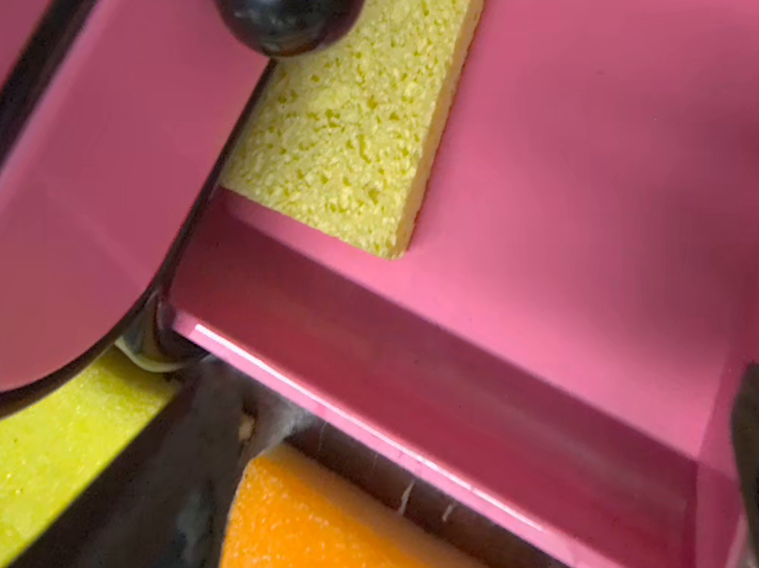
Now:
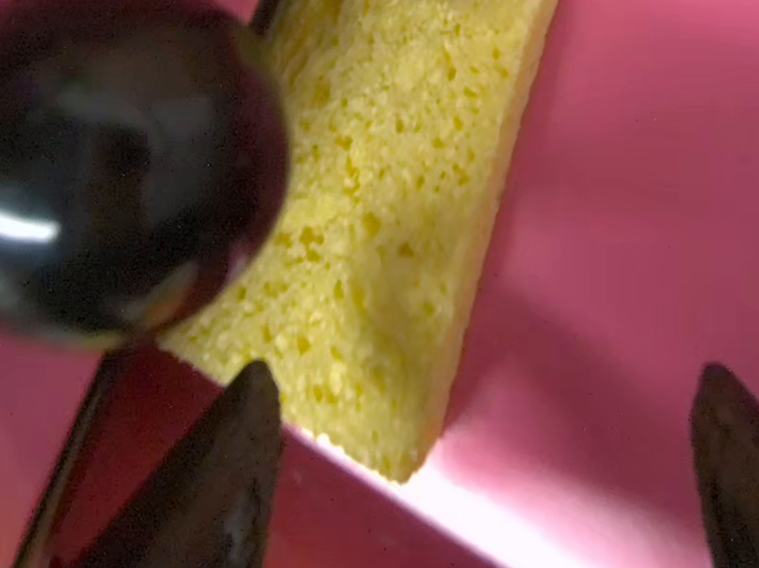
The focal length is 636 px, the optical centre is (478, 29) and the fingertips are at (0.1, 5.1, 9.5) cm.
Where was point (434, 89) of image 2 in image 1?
[415, 21]
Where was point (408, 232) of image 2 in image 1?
[395, 106]
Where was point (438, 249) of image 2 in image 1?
[414, 115]
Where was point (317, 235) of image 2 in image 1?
[336, 113]
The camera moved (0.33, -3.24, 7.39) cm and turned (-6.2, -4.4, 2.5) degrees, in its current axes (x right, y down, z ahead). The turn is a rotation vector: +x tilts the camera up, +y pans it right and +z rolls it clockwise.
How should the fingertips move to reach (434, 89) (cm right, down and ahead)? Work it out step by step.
Match in image 1: (415, 21)
Lens distortion: small
With the camera's turn undone = (415, 21) rotated by (6.2, 4.4, -2.5) degrees = (462, -46)
Disparity in y = -46 - 89 = -135 px
Pixels from centre = -46 - 29 = -75 px
Depth = (focal length · move down - pixels from centre · move ahead) / disparity = (636 · (-3.24) - (-75) · 7.39) / (-135) = (-2060.64 - (-554.25)) / (-135) = -1506.39 / (-135) = 11.2 cm
Right of the camera = (x - centre x) · depth / focal length = (434 - 478) · 11.2 / 636 = -0.8 cm
Down from the camera = (y - centre y) · depth / focal length = (89 - 29) · 11.2 / 636 = 1.1 cm
From the fingertips = (right, down, depth) - fingertips = (-0.8, 1.1, 11.2) - (0.1, 5.1, 9.5) = (-0.9, -4.0, 1.7) cm
Between the fingers? no
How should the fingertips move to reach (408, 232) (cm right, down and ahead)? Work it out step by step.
Match in image 1: (395, 106)
Lens distortion: small
With the camera's turn undone = (395, 106) rotated by (6.2, 4.4, -2.5) degrees = (447, 39)
Disparity in y = 39 - 232 = -193 px
Pixels from centre = 39 - 29 = 10 px
Depth = (focal length · move down - pixels from centre · move ahead) / disparity = (636 · (-3.24) - 10 · 7.39) / (-193) = (-2060.64 - 73.9) / (-193) = -2134.54 / (-193) = 11.1 cm
Right of the camera ≈ -1.2 cm
Down from the camera ≈ 3.3 cm
From the fingertips = (right, down, depth) - fingertips = (-1.2, 3.3, 11.1) - (0.1, 5.1, 9.5) = (-1.3, -1.8, 1.6) cm
Between the fingers? no
